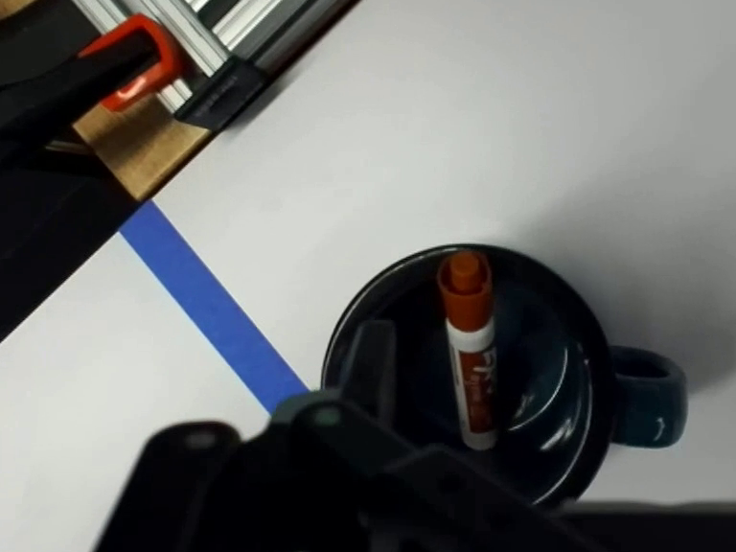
the red marker located at (472, 352) z-depth = 240 millimeters
lens-to-point (692, 51) distance = 295 millimeters
point (217, 214) depth estimate = 351 millimeters
the red marker located at (472, 352) distance from point (32, 281) = 1198 millimeters
point (715, 394) z distance from camera = 306 millimeters
